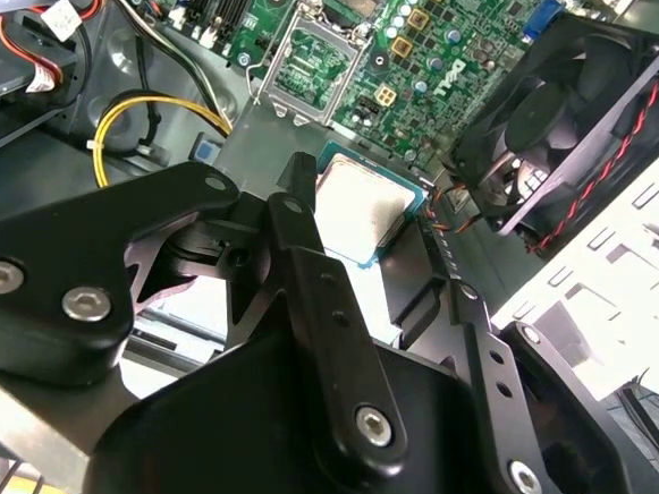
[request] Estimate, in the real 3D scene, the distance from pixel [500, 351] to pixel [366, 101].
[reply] About 231 mm
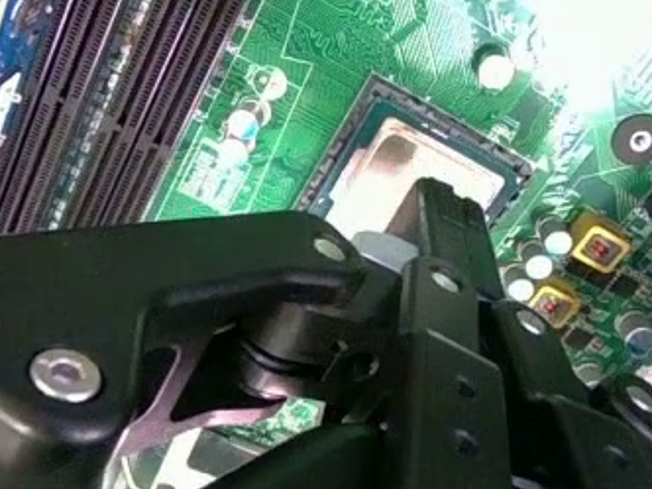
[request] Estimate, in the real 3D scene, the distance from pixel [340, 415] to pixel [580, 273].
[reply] About 103 mm
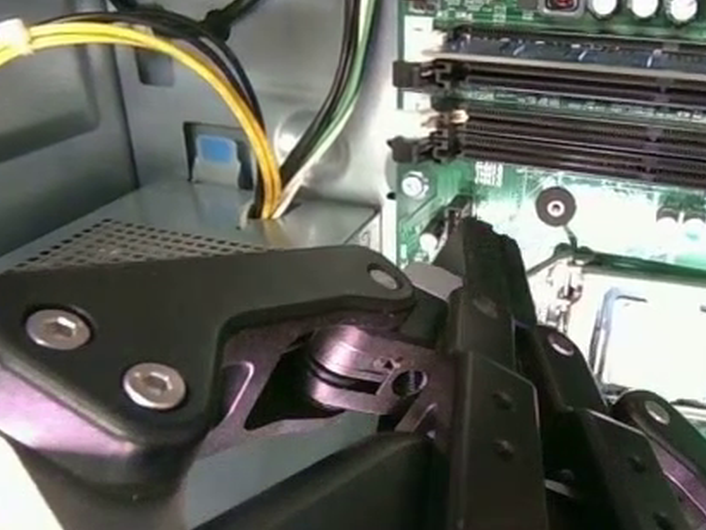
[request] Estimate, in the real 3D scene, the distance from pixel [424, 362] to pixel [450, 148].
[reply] About 90 mm
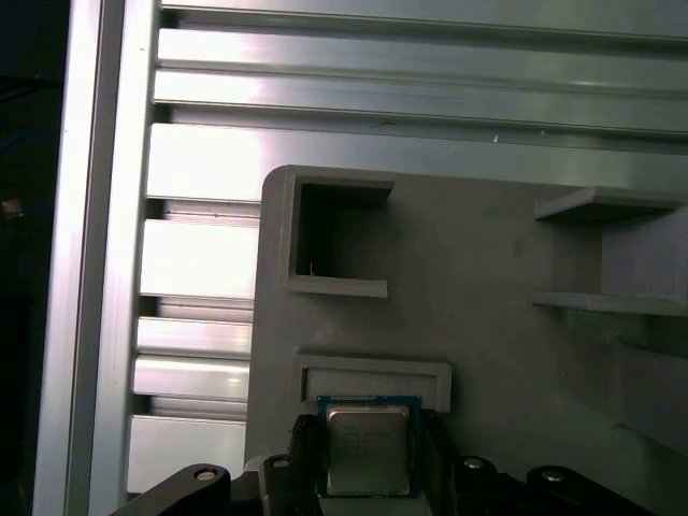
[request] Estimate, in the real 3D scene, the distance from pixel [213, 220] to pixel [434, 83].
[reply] About 109 mm
